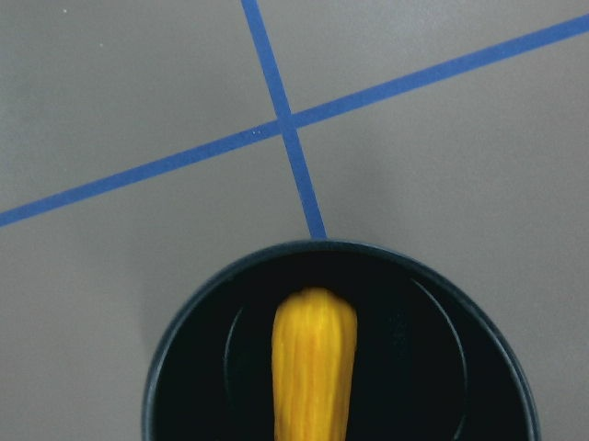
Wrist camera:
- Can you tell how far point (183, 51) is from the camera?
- around 30.9 cm
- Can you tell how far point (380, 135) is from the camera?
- around 28.2 cm
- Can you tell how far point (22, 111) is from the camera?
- around 33.2 cm
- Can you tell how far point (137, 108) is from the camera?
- around 31.4 cm
